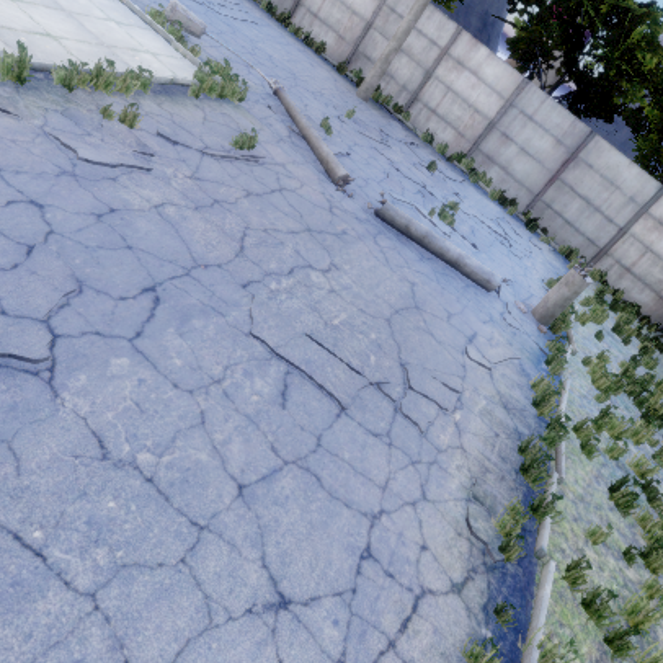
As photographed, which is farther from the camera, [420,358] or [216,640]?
[420,358]

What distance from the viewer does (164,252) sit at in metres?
6.21

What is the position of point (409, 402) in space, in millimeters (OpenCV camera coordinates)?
(997, 846, 6595)

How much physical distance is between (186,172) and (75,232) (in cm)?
241

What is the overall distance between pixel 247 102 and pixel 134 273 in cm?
676

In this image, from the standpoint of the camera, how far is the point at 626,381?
1143cm

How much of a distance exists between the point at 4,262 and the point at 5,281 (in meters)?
0.26

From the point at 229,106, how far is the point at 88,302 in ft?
21.5

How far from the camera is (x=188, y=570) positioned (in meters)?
4.06

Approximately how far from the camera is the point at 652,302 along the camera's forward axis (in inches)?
655

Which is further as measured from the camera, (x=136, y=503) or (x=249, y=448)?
(x=249, y=448)

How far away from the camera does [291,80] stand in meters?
13.9

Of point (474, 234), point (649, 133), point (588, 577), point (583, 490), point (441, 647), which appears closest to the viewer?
point (441, 647)

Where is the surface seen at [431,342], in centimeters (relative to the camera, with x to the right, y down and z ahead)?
(158, 13, 801)

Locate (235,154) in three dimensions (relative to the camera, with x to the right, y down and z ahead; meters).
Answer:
(-1.60, -3.06, 8.90)

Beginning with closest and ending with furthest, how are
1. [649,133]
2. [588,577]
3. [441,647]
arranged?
[441,647], [588,577], [649,133]

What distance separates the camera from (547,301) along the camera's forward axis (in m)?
10.8

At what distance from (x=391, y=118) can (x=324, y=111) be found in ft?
15.7

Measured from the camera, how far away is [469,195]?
15.7 m

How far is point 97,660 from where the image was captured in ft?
11.5

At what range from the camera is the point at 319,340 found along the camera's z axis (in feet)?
21.4

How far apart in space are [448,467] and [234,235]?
403cm

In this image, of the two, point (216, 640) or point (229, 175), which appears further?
point (229, 175)
